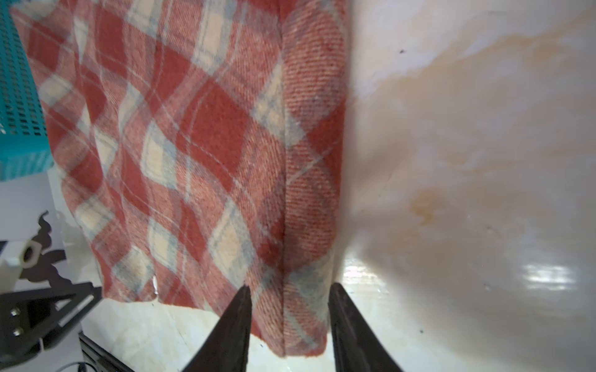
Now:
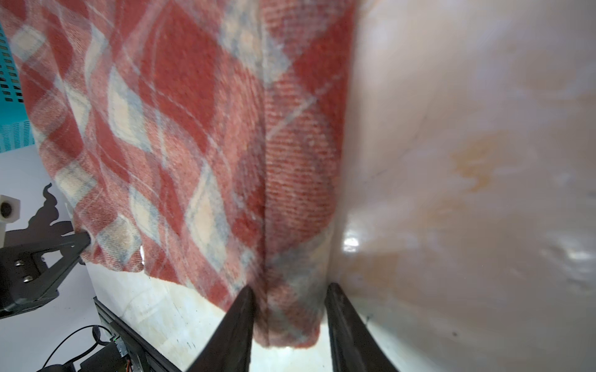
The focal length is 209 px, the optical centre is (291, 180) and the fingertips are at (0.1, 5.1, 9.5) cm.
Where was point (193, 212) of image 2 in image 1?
[217, 240]
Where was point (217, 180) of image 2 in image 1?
[242, 214]
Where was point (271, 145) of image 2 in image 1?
[290, 188]
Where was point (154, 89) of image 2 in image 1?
[190, 141]
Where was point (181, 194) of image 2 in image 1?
[203, 225]
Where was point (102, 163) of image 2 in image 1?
[124, 198]
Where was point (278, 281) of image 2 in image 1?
[294, 294]
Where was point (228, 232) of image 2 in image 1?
[253, 255]
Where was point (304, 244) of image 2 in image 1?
[315, 262]
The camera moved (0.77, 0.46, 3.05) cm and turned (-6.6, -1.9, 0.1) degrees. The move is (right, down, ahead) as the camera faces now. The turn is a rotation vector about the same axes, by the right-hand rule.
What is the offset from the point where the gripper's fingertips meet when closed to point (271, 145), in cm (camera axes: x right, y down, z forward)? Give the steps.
In image 1: (290, 188)
Lens distortion: small, but non-square pixels can throw off triangulation
Depth by eye ≈ 7.9 cm
Right of the camera = (x − centre x) × depth ÷ focal length = (271 − 291) × 7.9 ÷ 209 = -0.8 cm
Down from the camera = (y − centre y) × depth ÷ focal length = (145 − 180) × 7.9 ÷ 209 = -1.3 cm
From the fingertips = (right, down, depth) − fingertips = (-0.8, -1.3, 7.9) − (0.1, 5.1, 9.5) = (-0.9, -6.4, -1.6) cm
Is that point where the fingertips would close? no
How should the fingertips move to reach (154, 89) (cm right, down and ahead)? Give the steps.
In image 1: (190, 141)
Lens distortion: small
With the camera's turn undone = (190, 141) rotated by (6.6, 1.9, -0.1) degrees = (196, 116)
Shift in x = 196 − 154 = 42 px
Pixels from centre = 196 − 291 = -95 px
Depth = (focal length × move right − pixels from centre × move ahead) ÷ shift = (209 × 0.77 − (-95) × 3.05) ÷ 42 = (160.93 − (-289.75)) ÷ 42 = 450.68 ÷ 42 = 10.7 cm
Right of the camera ≈ -7.0 cm
Down from the camera ≈ -4.4 cm
From the fingertips = (right, down, depth) − fingertips = (-7.0, -4.4, 10.7) − (0.1, 5.1, 9.5) = (-7.1, -9.5, 1.2) cm
Is that point where the fingertips would close? no
